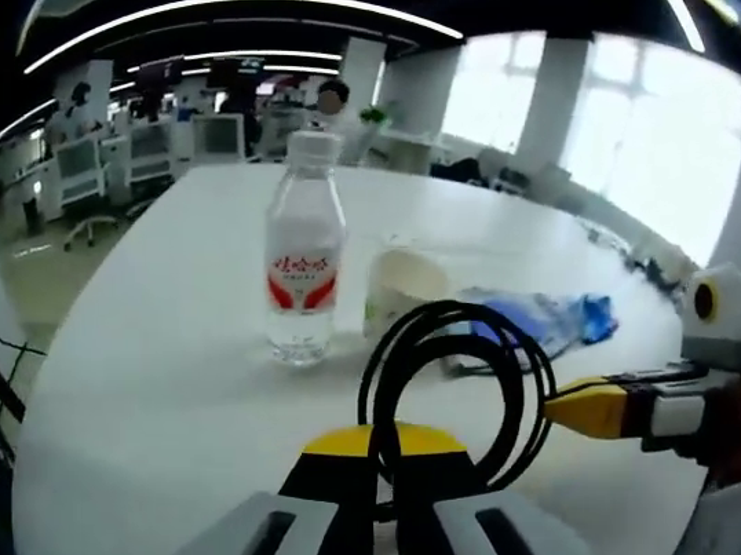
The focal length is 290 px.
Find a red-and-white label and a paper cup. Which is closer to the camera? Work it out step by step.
Red-and-white label: pixel (300, 278), depth ≈ 18.2 cm
Paper cup: pixel (408, 281), depth ≈ 25.5 cm
Depths: 18.2 < 25.5
Answer: red-and-white label
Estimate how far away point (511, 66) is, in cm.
242.2
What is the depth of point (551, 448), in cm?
20.2
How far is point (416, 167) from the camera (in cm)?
284.9
